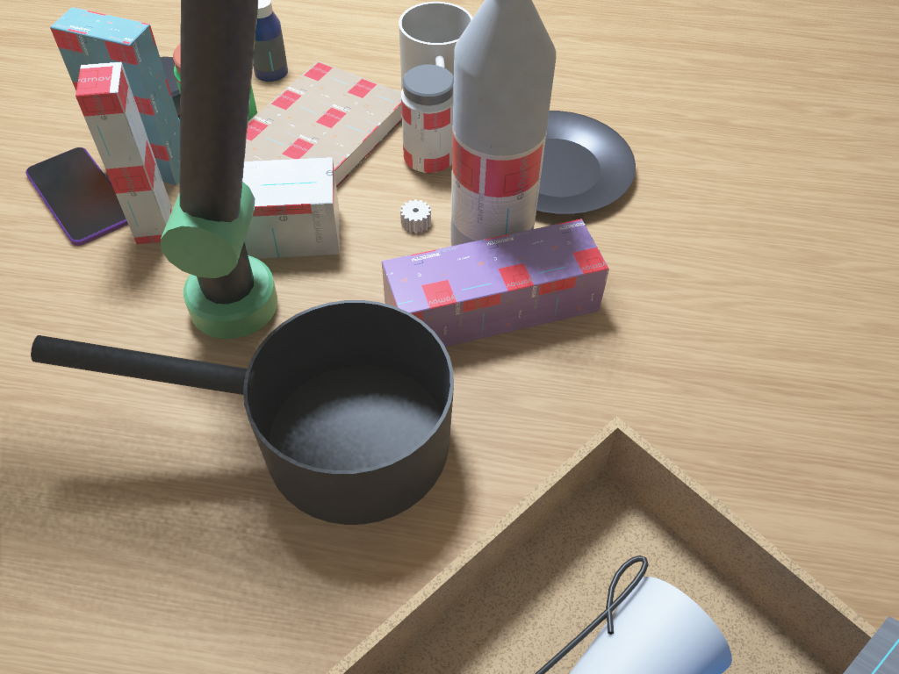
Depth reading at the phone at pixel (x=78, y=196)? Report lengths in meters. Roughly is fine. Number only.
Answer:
0.93
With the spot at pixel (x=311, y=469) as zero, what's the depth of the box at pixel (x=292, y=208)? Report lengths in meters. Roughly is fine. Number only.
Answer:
0.20
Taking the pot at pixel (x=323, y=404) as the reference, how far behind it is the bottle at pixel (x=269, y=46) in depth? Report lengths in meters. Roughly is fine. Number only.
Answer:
0.26
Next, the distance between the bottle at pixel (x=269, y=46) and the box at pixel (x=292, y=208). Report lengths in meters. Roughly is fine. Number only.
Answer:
0.31
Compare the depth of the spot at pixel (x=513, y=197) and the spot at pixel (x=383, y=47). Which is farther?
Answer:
spot at pixel (x=383, y=47)
